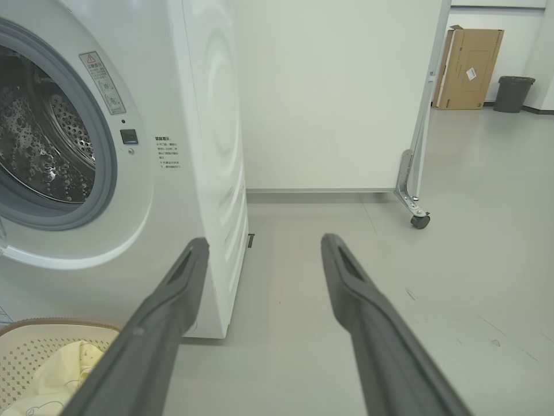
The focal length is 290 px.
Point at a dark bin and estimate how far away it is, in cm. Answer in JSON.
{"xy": [513, 84], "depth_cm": 247.4}
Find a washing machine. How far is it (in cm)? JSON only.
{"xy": [83, 87], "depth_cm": 36.9}
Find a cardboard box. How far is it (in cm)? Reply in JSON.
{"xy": [472, 44], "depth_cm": 236.9}
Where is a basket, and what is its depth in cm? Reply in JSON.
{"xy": [19, 347], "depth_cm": 51.3}
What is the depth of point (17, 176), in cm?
49.6
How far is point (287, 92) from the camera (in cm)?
92.7
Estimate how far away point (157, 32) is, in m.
0.317
